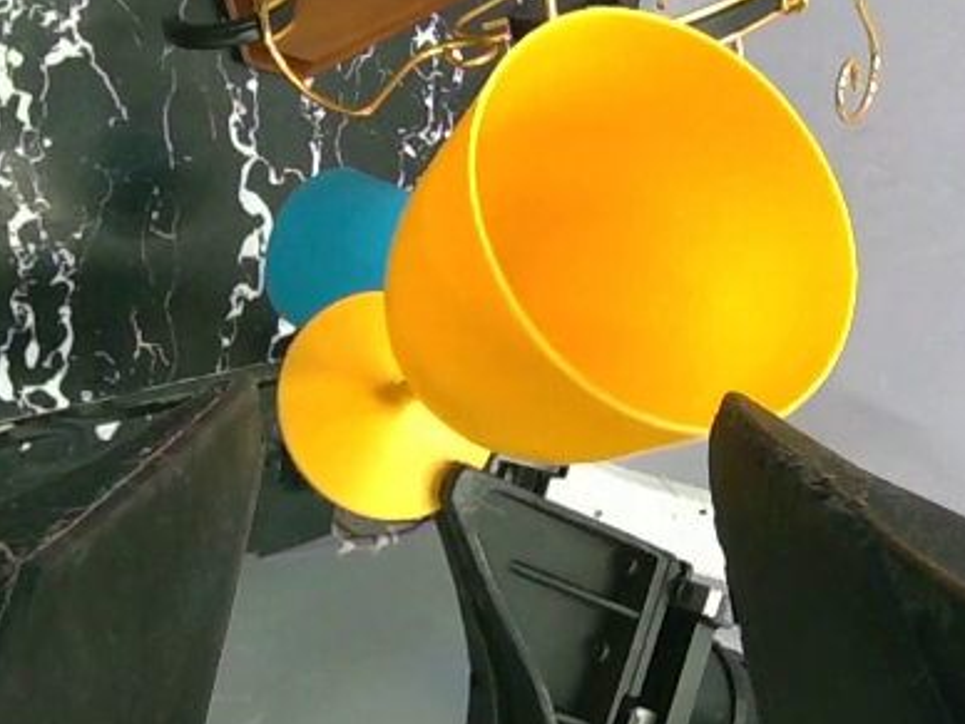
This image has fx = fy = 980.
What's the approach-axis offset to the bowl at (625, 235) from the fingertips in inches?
About 3.0 inches along the axis.
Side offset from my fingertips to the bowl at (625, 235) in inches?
I'd say 1.3 inches to the right.
